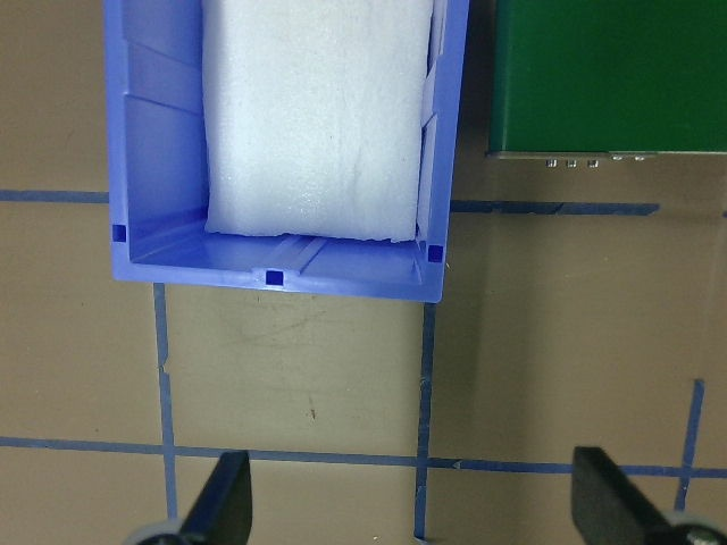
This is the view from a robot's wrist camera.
The depth gap between pixel x=370, y=32 and the farther pixel x=408, y=353 is 10.9 centimetres.
The depth gap between pixel x=312, y=87 and the farther pixel x=143, y=336 is 10.4 centimetres.
Pixel x=303, y=116 lies at roughly 39.9 centimetres from the camera.
Relative to the camera, pixel x=462, y=282 sits at a depth of 46.8 centimetres.
